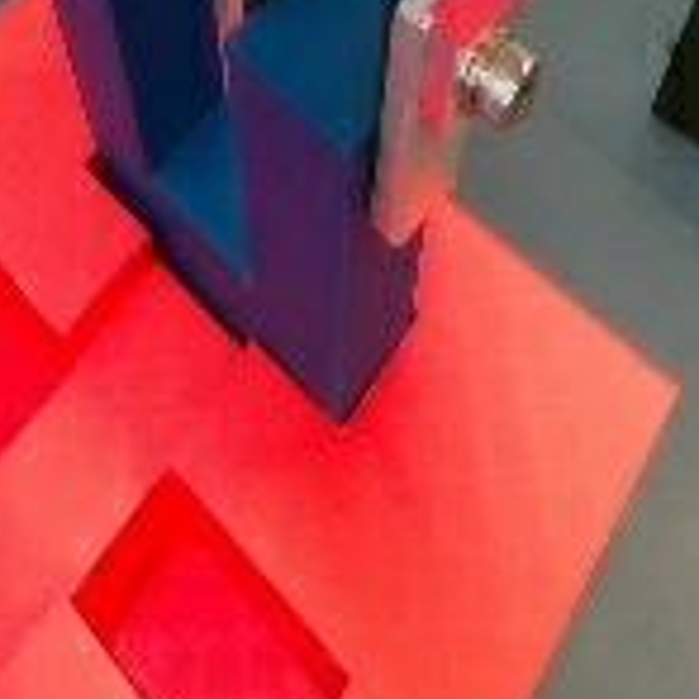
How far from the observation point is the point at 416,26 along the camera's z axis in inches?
4.22

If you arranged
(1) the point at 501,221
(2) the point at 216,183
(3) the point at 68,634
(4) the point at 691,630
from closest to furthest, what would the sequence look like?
(3) the point at 68,634 → (2) the point at 216,183 → (4) the point at 691,630 → (1) the point at 501,221

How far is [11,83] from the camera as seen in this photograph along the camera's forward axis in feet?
0.767

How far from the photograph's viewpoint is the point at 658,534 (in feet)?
0.803

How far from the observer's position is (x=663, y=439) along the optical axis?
25.7 cm

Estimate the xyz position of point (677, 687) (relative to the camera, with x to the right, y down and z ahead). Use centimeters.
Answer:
(9.5, 7.3, 22.8)

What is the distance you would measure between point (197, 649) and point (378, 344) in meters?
0.087

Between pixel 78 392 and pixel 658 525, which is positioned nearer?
pixel 78 392

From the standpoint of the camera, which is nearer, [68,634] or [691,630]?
[68,634]

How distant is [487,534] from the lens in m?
0.187

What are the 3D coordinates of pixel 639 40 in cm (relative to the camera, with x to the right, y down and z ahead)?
(12.5, -10.0, 32.4)

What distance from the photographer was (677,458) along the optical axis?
254 mm

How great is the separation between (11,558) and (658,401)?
0.171 m

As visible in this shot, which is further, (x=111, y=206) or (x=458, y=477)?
(x=111, y=206)

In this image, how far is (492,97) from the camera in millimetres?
109

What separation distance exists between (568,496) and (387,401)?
0.157 ft

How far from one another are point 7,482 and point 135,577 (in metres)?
0.041

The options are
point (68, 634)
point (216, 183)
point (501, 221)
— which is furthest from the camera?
point (501, 221)

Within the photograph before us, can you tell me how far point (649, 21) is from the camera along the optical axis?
1.078 ft

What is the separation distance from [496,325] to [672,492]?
0.086 metres

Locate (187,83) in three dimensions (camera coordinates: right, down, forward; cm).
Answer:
(-4.4, -5.4, 19.6)

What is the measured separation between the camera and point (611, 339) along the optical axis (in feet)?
0.681

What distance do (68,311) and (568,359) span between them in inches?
5.42
